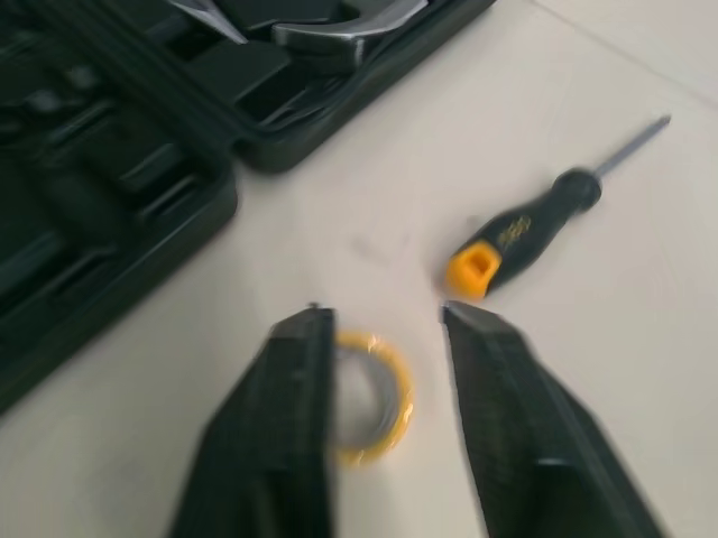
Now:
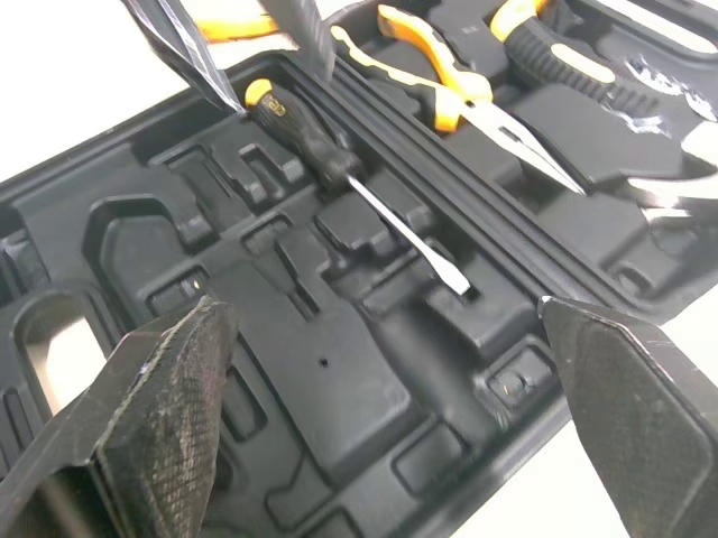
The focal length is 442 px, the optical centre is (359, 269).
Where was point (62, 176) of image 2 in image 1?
out of view
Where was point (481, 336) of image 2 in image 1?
[127, 174]
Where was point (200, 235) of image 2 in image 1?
out of view
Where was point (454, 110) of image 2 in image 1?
out of view
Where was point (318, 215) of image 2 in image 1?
out of view
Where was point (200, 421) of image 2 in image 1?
on the gripper
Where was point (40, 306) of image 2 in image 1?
out of view
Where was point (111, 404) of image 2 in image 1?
on the gripper
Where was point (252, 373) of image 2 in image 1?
out of view
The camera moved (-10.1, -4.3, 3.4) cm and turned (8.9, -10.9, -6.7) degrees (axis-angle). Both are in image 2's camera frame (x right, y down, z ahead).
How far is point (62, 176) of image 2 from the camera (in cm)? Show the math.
In image 1: out of view, so can't triangulate
Estimated depth: about 21.0 cm
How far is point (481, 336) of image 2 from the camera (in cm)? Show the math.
In image 1: (127, 174)
Lens distortion: small
Without the rotation = (127, 174) rotated by (-8.9, 10.9, 6.7) degrees = (237, 229)
Shift in x = 237 - 481 = -244 px
Pixels from centre = 237 - 359 = -122 px
Depth = (focal length * move right - pixels from centre * move ahead) / shift = (442 * (-10.1) - (-122) * 3.4) / (-244) = (-4464.2 - (-414.8)) / (-244) = -4049.4 / (-244) = 16.6 cm
